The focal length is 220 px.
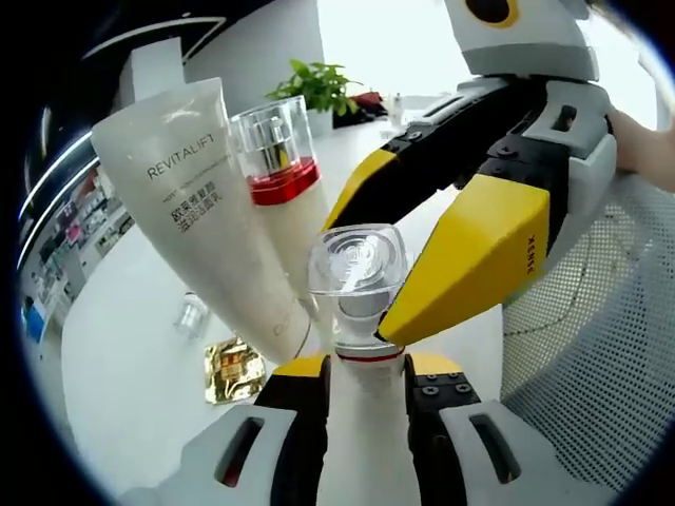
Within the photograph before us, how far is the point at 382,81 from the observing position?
160.1cm

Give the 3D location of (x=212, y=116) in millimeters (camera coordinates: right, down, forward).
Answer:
(-58, -56, 60)

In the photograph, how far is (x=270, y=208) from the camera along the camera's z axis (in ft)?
0.318

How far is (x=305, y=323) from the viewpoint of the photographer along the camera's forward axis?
0.462 ft

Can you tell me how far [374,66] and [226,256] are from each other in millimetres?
2305

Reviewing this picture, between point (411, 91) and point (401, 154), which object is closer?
point (401, 154)

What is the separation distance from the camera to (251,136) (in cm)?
8.1

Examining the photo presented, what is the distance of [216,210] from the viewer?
7.0 centimetres

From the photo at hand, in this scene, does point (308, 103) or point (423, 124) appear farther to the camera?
point (308, 103)

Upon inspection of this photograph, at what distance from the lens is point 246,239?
0.281 ft

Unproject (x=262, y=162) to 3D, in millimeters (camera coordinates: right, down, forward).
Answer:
(-46, -46, 92)

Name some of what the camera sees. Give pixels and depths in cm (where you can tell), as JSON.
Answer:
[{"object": "table", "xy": [127, 349]}, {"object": "small bottle", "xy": [357, 265], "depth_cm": 7.4}, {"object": "gold sachet", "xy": [234, 370], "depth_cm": 15.4}]

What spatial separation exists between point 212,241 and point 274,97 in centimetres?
98.4

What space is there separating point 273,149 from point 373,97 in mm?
1376

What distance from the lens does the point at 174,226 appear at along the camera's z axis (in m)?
0.054

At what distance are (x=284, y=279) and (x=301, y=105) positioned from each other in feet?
0.299

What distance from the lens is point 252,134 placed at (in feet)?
0.266

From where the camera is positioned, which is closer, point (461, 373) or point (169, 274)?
point (461, 373)
